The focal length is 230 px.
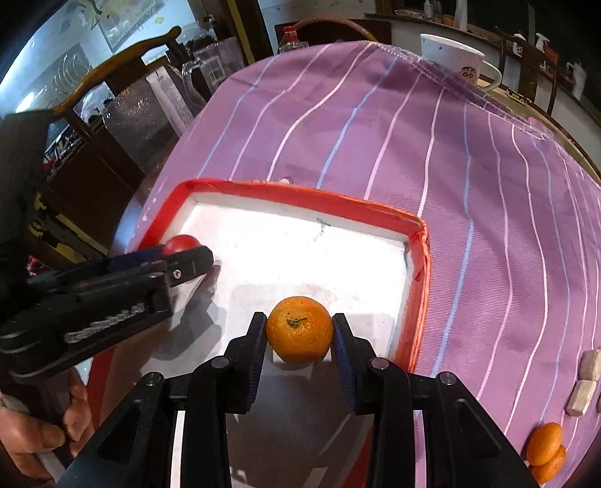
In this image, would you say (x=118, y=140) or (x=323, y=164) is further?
(x=118, y=140)

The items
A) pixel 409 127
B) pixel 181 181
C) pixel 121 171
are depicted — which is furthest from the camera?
pixel 121 171

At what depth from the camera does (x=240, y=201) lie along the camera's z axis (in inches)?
7.11

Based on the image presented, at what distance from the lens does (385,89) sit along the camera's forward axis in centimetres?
22.3

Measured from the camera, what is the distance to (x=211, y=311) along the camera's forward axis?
0.152 metres

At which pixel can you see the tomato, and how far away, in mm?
[180,243], 155 mm

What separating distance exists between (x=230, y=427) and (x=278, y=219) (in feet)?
0.502

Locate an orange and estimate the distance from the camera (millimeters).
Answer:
(299, 329), 107 millimeters

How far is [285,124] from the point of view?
194 millimetres

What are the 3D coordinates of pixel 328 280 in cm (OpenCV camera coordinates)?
(2.0, 1.4, 14.7)

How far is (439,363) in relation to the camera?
0.353 feet

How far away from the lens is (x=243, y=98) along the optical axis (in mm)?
212

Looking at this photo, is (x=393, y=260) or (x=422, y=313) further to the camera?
(x=393, y=260)

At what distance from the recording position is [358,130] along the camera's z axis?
18.2cm

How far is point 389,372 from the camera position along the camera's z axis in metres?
0.069

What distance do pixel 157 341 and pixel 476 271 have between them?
241 millimetres

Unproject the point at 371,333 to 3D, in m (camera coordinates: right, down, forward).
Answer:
(0.044, 0.044, 0.126)

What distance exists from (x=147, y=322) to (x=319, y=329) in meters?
0.077

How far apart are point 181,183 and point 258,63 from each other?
0.186 meters
